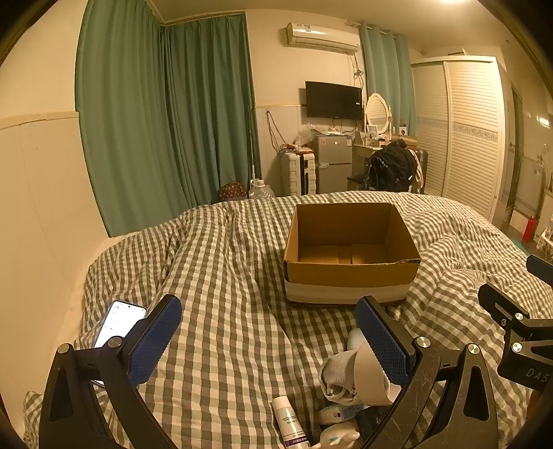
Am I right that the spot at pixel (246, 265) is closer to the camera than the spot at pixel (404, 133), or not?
yes
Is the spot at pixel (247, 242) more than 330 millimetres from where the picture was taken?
yes
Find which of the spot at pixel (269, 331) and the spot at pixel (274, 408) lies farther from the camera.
the spot at pixel (269, 331)
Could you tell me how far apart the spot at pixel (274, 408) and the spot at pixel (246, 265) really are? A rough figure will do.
around 287 millimetres
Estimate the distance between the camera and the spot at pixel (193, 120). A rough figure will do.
around 1952 millimetres
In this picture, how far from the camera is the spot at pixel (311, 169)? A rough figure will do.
around 1947 millimetres
